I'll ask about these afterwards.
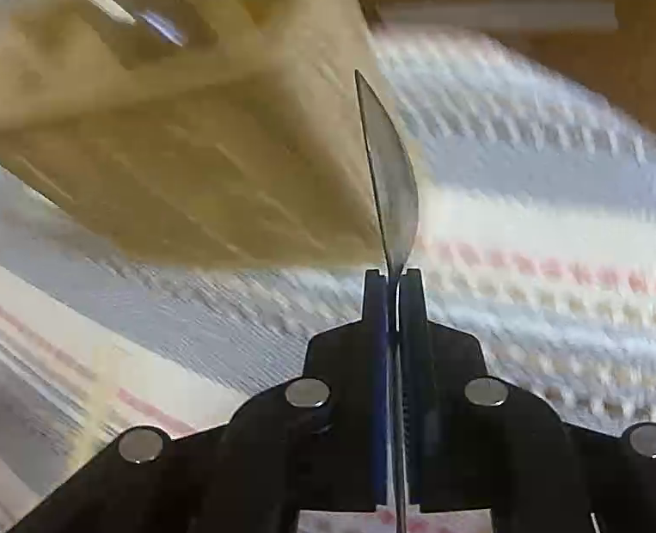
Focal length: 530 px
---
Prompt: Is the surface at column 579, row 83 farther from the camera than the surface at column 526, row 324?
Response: Yep.

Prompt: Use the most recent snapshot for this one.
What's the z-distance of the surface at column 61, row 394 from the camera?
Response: Roughly 29.6 centimetres from the viewpoint.

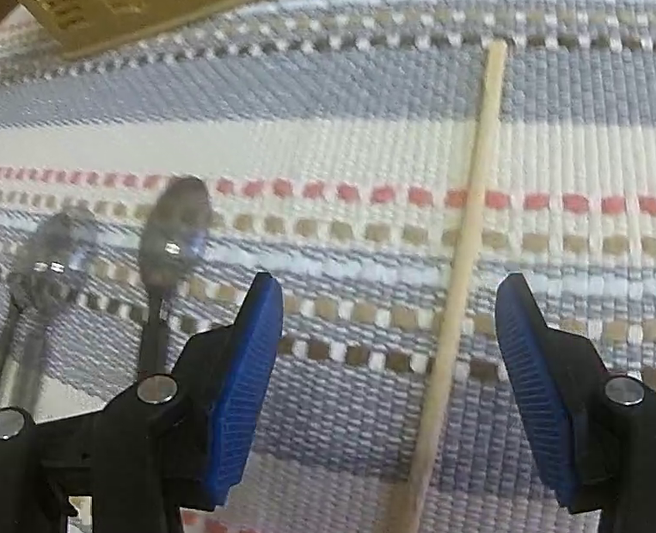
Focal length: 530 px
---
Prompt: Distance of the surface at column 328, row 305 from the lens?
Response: The camera is 17.3 centimetres from the surface at column 328, row 305.

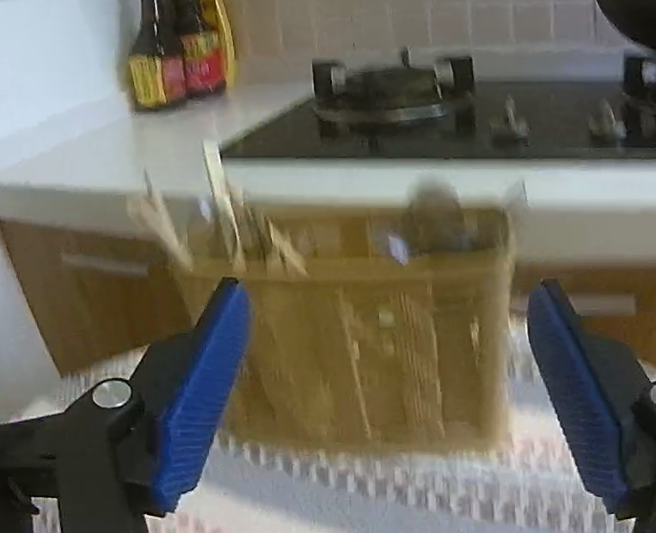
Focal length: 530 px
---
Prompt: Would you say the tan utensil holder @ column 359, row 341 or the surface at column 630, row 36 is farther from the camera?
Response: It's the surface at column 630, row 36.

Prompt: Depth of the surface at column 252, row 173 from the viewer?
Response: I'd estimate 49.9 centimetres.

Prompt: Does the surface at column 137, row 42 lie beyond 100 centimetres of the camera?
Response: Nope.

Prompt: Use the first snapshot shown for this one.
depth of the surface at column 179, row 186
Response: About 20.1 centimetres from the camera.

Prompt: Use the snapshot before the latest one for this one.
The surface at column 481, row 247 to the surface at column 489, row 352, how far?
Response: Straight line: 3.4 centimetres.

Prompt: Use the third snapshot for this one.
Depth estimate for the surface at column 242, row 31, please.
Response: I'd say 98.4 centimetres.

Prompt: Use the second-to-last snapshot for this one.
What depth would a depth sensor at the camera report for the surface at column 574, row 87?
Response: Close to 16.7 centimetres.

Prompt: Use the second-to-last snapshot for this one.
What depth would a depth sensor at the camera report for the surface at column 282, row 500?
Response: Maybe 15.7 centimetres.

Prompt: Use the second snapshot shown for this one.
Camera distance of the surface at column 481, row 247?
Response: Looks like 16.2 centimetres.

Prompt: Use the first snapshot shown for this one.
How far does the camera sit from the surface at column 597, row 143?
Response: Approximately 22.6 centimetres.

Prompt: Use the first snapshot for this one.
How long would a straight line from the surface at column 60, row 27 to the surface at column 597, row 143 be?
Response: Roughly 26.9 centimetres in a straight line.

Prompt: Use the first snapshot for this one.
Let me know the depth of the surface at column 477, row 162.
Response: Approximately 24.9 centimetres.

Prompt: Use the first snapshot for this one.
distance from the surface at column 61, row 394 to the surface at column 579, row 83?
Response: Looks like 39.1 centimetres.

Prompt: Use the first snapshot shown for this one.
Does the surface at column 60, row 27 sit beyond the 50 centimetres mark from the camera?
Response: Nope.

